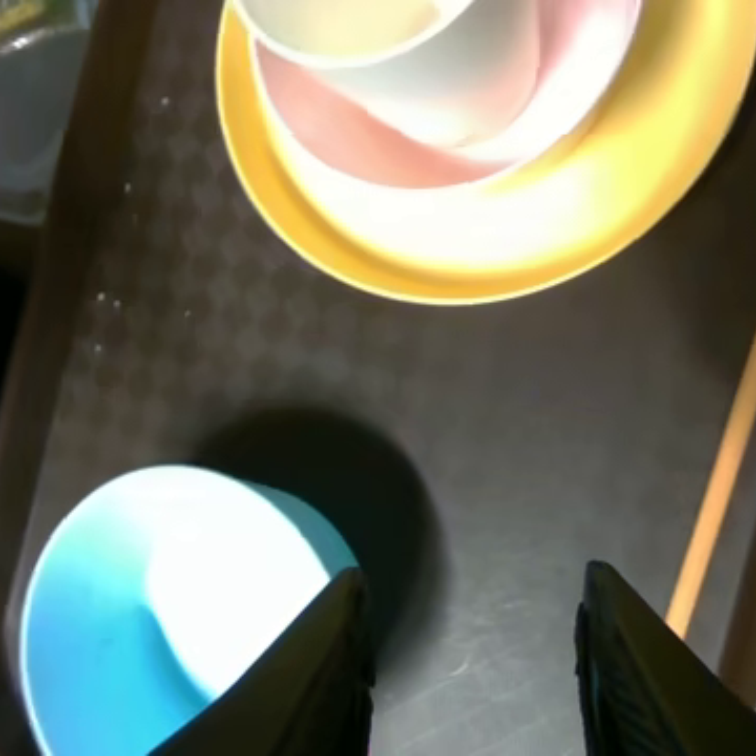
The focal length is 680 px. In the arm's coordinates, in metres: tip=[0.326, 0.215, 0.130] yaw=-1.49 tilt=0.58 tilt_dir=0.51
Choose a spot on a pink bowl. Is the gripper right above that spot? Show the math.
Pink bowl: at (364, 148)
Spot straight below the gripper: (569, 517)
Error right in the picture ≈ -0.058 m
Error up in the picture ≈ 0.115 m
Picture right, in the arm's axes = (cos(yaw), sin(yaw)) = (cos(-1.49), sin(-1.49)) = (0.081, -0.997)
Picture up, in the arm's axes = (-sin(yaw), cos(yaw)) = (0.997, 0.081)
Move = error right × picture right + error up × picture up = -0.058 × (0.081, -0.997) + 0.115 × (0.997, 0.081) = (0.110, 0.067) m
New position = tip + move = (0.326, 0.215) + (0.110, 0.067) = (0.436, 0.282) m
Distance to move = √(0.110² + 0.067²) = 0.129 m
Lined up (within 0.02 m)? 0.129 ≥ 0.02, so no
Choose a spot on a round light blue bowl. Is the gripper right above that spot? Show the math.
Round light blue bowl: at (190, 553)
Spot straight below the gripper: (569, 517)
Error right in the picture ≈ -0.141 m
Error up in the picture ≈ -0.019 m
Picture right, in the arm's axes = (cos(yaw), sin(yaw)) = (cos(-1.49), sin(-1.49)) = (0.081, -0.997)
Picture up, in the arm's axes = (-sin(yaw), cos(yaw)) = (0.997, 0.081)
Move = error right × picture right + error up × picture up = -0.141 × (0.081, -0.997) + (-0.019) × (0.997, 0.081) = (-0.030, 0.139) m
New position = tip + move = (0.326, 0.215) + (-0.030, 0.139) = (0.296, 0.354) m
Distance to move = √((-0.030)² + 0.139²) = 0.142 m
Lined up (within 0.02 m)? 0.142 ≥ 0.02, so no
